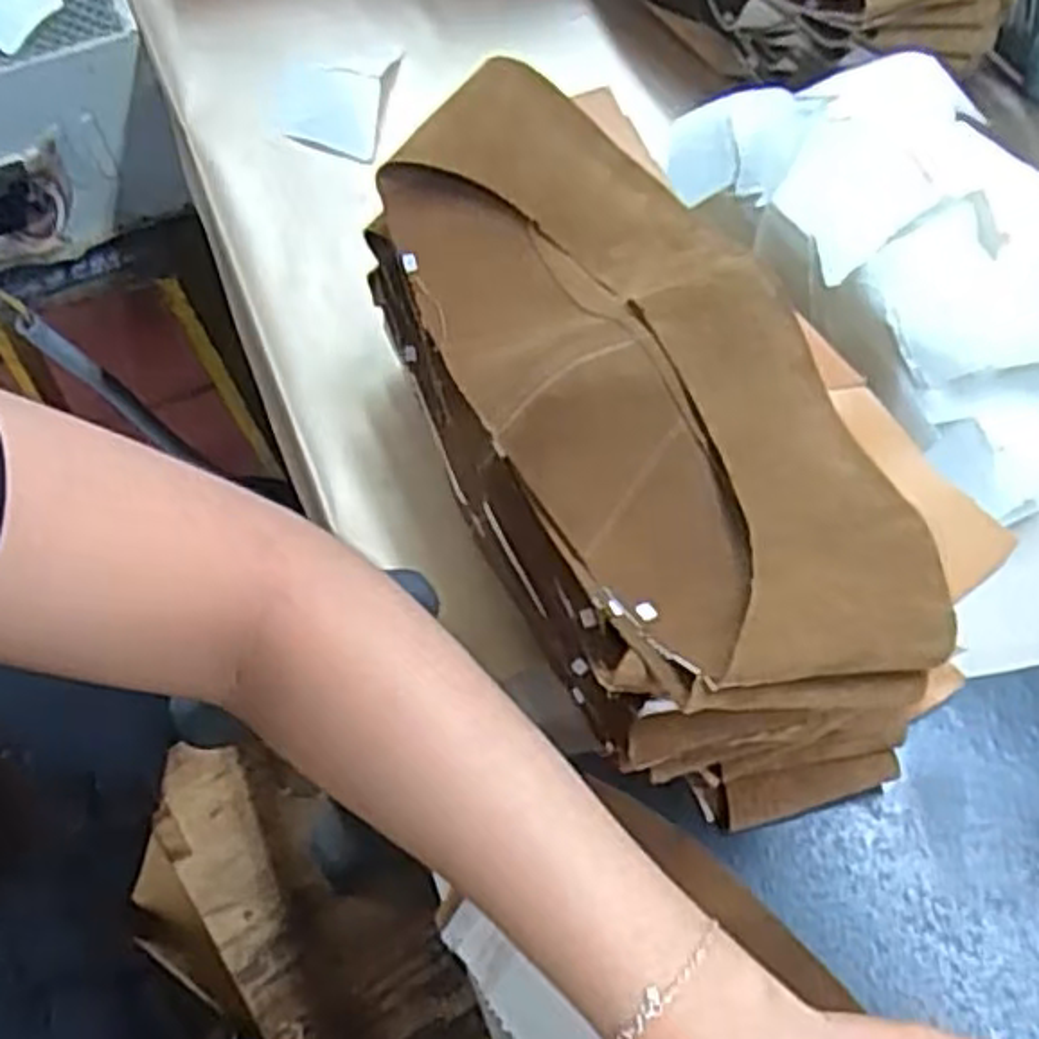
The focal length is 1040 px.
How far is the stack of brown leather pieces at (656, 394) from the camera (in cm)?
46.5
